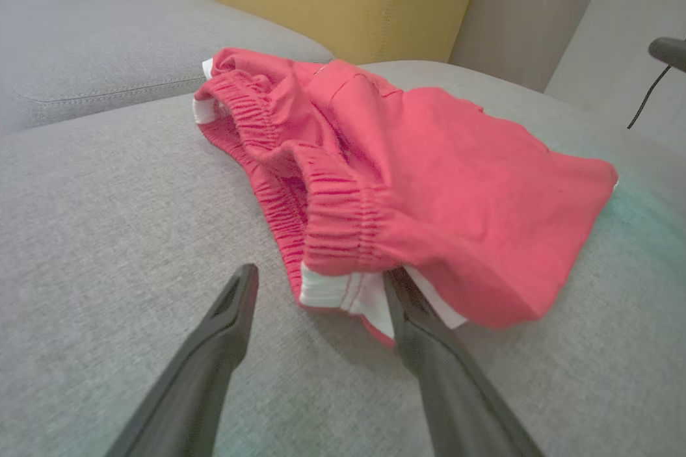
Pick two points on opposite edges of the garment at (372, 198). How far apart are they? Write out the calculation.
Physical span ~ 23.0 cm
Edges: (199, 126), (565, 278)
Span in pixels = sqrt((565 - 199)**2 + (278 - 126)**2) = 396 px
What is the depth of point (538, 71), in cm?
76.3
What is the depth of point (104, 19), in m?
0.515
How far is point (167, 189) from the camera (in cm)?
17.6
